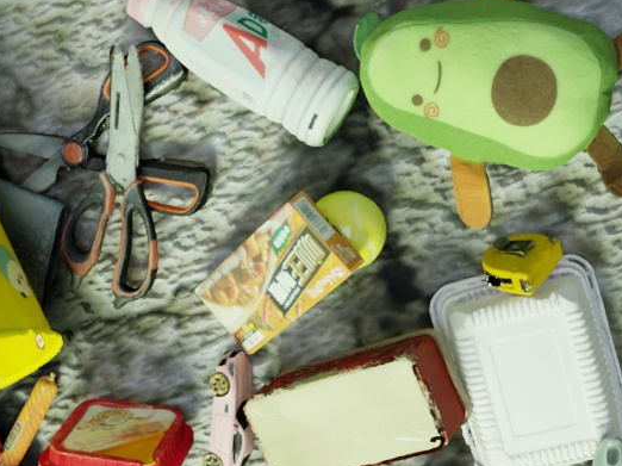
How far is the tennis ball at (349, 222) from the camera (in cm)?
89.1
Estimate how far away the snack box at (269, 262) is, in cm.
89.3
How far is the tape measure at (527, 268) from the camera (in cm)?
86.9
